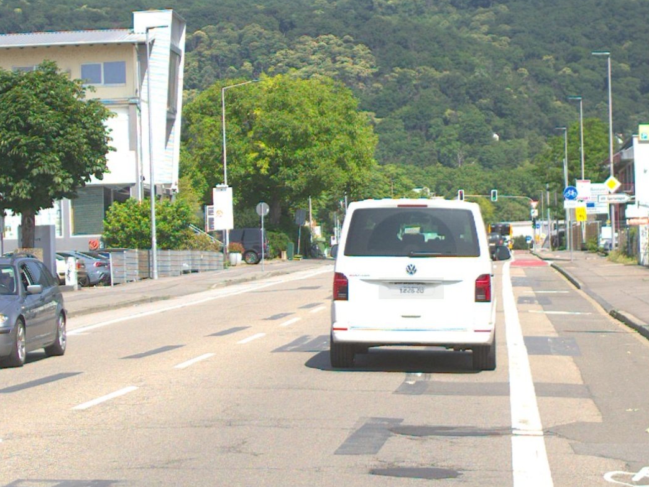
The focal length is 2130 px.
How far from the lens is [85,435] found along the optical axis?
16660mm

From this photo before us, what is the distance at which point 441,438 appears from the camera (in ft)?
55.3

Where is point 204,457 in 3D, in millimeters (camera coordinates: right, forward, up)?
(-844, 14996, -1499)

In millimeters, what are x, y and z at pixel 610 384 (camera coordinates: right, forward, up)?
(3034, 22702, -1491)

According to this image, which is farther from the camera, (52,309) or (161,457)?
(52,309)

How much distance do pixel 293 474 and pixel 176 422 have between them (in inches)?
159

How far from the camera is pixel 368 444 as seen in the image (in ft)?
52.8

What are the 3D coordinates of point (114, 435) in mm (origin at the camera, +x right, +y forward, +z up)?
(-1654, 16709, -1499)

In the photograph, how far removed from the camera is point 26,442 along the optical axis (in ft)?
52.3

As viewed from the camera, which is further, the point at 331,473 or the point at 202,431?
the point at 202,431

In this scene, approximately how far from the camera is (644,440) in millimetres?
16792

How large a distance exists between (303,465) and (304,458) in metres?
0.53

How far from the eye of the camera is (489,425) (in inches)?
709

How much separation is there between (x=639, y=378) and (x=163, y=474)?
1070 centimetres

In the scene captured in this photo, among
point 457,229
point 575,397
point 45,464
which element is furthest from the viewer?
point 457,229

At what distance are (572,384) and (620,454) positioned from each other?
6871mm

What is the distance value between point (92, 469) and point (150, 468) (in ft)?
1.27

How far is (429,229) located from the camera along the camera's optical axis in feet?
76.7

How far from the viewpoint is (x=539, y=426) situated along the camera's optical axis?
17.8m

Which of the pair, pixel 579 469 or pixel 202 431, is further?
pixel 202 431

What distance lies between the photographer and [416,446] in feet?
52.3

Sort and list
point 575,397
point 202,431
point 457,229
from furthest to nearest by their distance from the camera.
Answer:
point 457,229, point 575,397, point 202,431

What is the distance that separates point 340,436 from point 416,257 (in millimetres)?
7049
